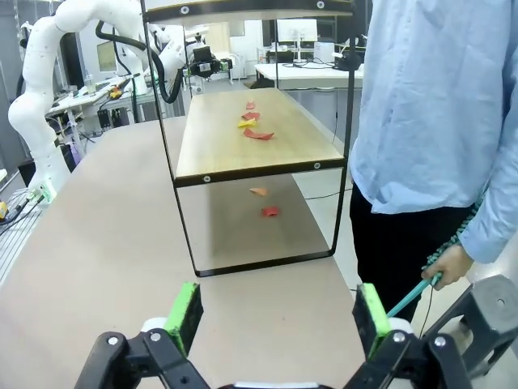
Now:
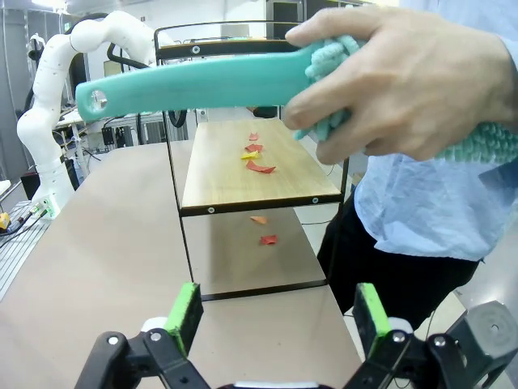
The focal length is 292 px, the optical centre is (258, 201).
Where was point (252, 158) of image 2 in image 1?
[250, 126]
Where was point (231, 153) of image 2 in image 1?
[227, 122]
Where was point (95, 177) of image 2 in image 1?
[90, 159]
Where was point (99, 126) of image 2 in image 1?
[94, 109]
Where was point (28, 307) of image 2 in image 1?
[25, 294]
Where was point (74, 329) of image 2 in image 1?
[71, 313]
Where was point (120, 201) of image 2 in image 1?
[116, 180]
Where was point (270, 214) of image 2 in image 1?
[270, 185]
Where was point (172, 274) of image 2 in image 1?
[171, 251]
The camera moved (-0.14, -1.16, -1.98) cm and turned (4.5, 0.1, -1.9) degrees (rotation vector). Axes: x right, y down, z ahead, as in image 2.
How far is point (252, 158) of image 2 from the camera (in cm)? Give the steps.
Match in image 1: (250, 126)
Lens distortion: small
Corrected for the turn = (250, 126) rotated by (-4.5, -0.1, 1.9) degrees = (252, 150)
Shift in y = 150 - 158 = -8 px, too small to triangulate
Depth by eye ~ 45.9 cm
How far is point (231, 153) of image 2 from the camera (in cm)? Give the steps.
Match in image 1: (227, 122)
Lens distortion: small
Corrected for the turn = (227, 122) rotated by (-4.5, -0.1, 1.9) degrees = (229, 145)
Shift in y = 145 - 153 = -8 px, too small to triangulate
Depth by eye ~ 48.3 cm
